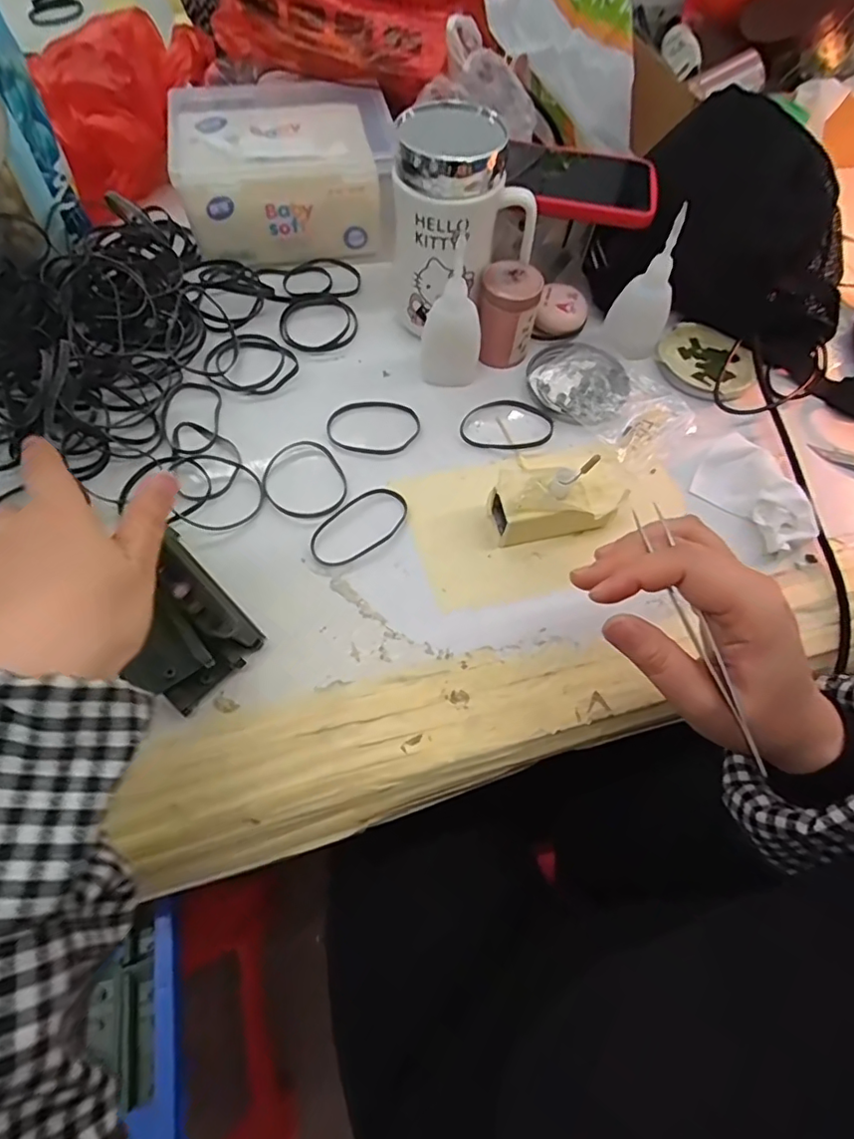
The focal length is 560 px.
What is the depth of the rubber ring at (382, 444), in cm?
42.3
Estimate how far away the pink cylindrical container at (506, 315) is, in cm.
43.7
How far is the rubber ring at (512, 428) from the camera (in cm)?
42.7
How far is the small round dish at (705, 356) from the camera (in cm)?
46.5
